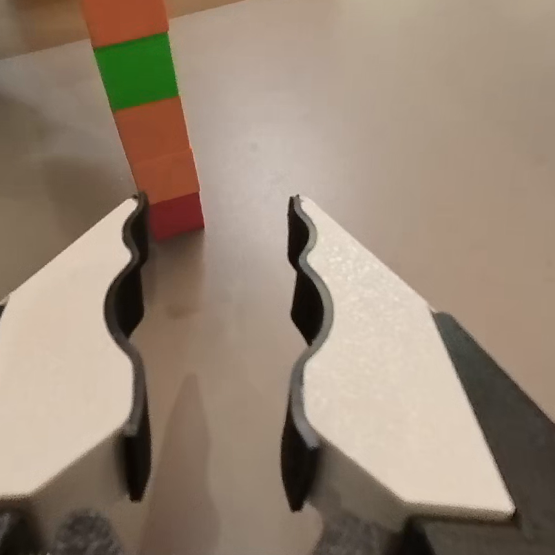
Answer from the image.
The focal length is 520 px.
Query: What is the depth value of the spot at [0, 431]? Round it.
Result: Approximately 0.07 meters.
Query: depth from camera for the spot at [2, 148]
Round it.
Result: About 0.27 meters.
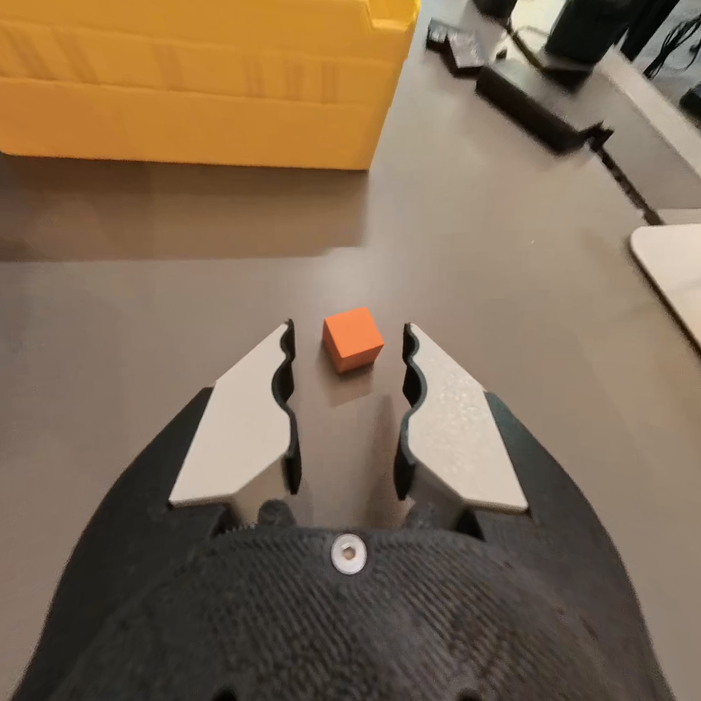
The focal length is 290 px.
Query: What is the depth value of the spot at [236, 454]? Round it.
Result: Approximately 0.07 meters.
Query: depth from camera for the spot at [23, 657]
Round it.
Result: About 0.11 meters.
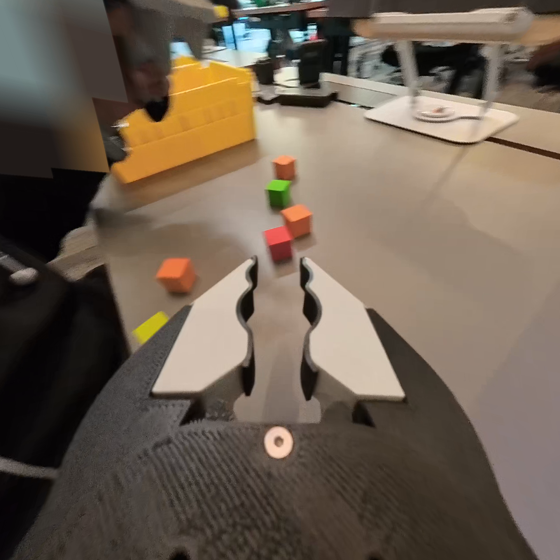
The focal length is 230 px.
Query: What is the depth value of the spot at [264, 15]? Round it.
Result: Approximately 2.30 meters.
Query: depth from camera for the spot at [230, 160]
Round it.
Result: About 0.43 meters.
